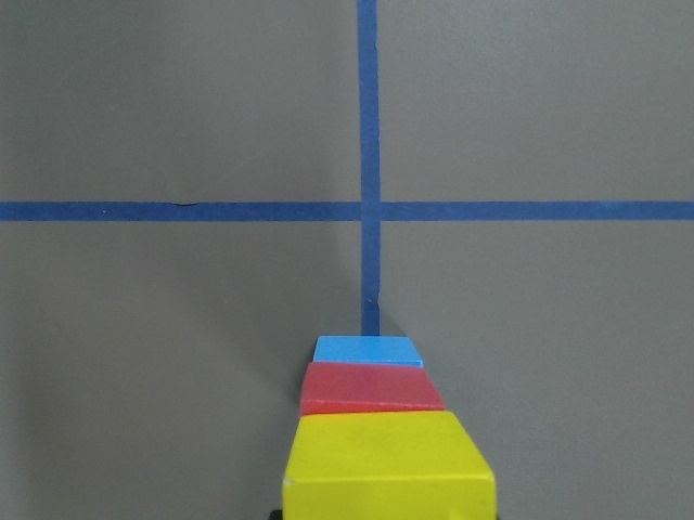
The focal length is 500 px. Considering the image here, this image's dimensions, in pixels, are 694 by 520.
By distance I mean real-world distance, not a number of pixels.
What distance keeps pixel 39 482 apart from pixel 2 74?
0.707ft

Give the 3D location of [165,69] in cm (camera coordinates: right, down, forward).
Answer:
(-9.2, -9.8, 25.5)

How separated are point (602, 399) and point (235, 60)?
0.867 ft

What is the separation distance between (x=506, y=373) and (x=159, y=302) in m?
0.19

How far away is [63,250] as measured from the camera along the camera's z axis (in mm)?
261

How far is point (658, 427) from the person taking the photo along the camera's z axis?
275 mm

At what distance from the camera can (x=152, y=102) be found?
0.26 metres

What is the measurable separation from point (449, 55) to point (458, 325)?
0.460ft

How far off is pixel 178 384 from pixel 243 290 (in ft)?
0.20

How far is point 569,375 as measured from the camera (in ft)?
0.89

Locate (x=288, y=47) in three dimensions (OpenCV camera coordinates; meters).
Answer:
(-0.029, -0.109, 0.255)

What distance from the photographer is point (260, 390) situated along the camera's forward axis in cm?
26.9

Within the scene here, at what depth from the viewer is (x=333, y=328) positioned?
26.7 centimetres

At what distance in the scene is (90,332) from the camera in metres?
0.27

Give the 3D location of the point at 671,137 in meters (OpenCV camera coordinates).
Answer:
(0.170, -0.066, 0.263)

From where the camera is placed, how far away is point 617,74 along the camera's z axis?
26.0 centimetres

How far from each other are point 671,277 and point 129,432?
0.992ft

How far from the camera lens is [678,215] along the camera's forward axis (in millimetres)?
266
